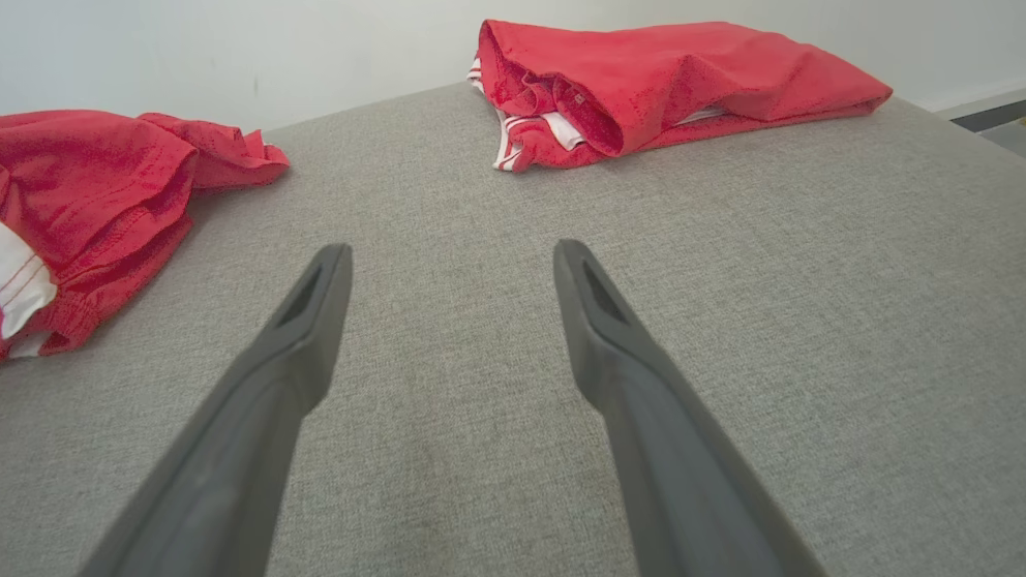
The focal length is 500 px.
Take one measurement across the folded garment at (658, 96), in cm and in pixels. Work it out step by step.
Actual span ~ 23.3 cm
Edge pixels: (485, 95), (887, 99)
Span in the image = sqrt((887 - 485)**2 + (99 - 95)**2) = 402 px
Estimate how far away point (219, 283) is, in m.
0.247
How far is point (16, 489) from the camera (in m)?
0.179
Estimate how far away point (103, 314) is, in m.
0.234
